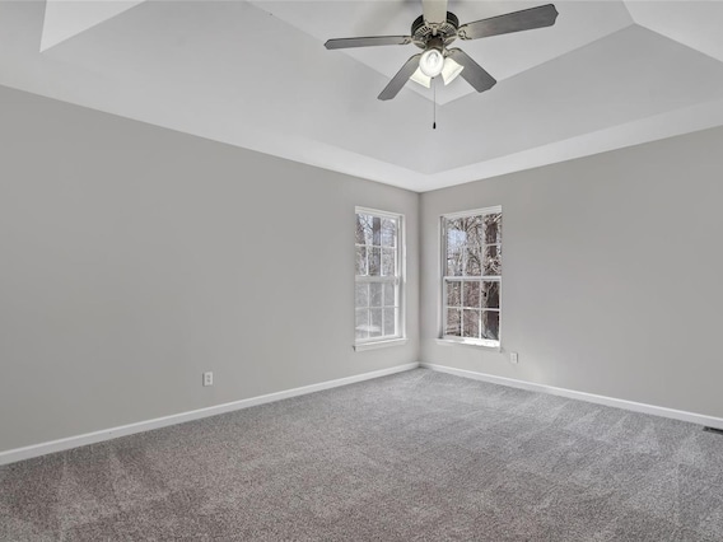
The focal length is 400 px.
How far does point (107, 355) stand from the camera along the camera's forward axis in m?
3.01

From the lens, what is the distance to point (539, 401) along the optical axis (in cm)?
392

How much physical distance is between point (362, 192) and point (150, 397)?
3020 millimetres

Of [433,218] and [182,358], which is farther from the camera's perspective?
[433,218]

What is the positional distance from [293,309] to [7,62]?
276 cm

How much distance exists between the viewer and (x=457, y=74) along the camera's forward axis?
10.5 ft

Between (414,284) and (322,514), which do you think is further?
(414,284)

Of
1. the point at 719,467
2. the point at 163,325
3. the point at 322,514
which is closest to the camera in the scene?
the point at 322,514

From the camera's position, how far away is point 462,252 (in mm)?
5116

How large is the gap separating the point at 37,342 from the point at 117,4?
2203 mm

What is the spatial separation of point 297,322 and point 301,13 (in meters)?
2.71

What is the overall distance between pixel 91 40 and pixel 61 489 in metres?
2.60

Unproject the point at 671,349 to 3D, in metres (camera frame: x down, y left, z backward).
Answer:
(0.68, -2.68, -3.43)

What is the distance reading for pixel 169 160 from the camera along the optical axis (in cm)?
334

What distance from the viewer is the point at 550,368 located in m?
4.19

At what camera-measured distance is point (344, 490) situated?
2266mm

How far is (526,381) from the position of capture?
14.3 feet

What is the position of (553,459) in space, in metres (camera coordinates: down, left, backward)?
(1.26, -1.27, -2.64)

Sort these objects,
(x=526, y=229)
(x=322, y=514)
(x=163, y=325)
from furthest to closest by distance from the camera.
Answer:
(x=526, y=229) → (x=163, y=325) → (x=322, y=514)

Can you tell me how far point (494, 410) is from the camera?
366 cm

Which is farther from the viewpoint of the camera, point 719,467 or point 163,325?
point 163,325

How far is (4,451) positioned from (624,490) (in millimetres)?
3814

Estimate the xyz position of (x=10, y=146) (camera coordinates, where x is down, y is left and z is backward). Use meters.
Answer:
(-0.82, 2.32, -2.66)
